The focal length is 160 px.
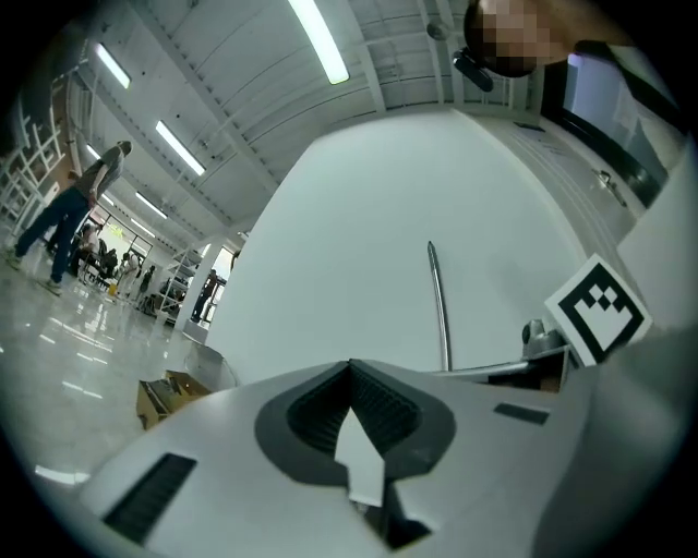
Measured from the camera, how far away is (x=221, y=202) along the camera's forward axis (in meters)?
3.168

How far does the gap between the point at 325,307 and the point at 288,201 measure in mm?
742

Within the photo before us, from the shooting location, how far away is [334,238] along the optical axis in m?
0.580

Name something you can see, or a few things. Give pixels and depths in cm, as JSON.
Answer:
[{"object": "handle", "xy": [441, 311], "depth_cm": 34.0}]

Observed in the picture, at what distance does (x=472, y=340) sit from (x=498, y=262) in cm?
21.8

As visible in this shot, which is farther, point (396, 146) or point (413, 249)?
point (396, 146)

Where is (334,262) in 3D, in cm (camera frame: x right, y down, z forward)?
(-4.8, -5.5, 52.5)

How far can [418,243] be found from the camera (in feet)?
1.470

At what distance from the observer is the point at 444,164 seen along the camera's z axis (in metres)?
0.592

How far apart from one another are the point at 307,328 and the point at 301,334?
23 mm

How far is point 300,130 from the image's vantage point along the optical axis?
5.990ft

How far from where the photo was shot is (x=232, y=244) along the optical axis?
4548 mm

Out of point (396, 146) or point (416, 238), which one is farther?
point (396, 146)

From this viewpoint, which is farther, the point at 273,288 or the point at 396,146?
the point at 396,146

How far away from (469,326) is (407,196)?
0.486m

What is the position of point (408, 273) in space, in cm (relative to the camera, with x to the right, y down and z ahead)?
(15.5, -1.6, 41.7)

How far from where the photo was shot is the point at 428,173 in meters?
0.590

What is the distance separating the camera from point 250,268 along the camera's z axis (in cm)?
69.4
